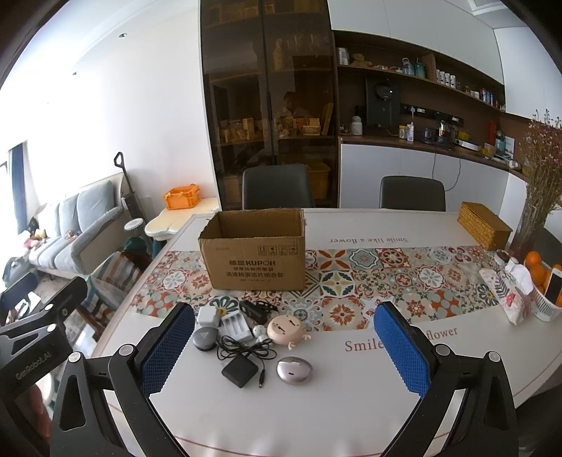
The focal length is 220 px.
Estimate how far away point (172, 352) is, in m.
0.08
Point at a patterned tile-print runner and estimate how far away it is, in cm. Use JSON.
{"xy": [432, 283], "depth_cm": 48.4}
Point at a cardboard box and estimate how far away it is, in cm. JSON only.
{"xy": [248, 249], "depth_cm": 44.9}
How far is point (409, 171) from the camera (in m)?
1.17
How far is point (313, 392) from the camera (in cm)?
30.4
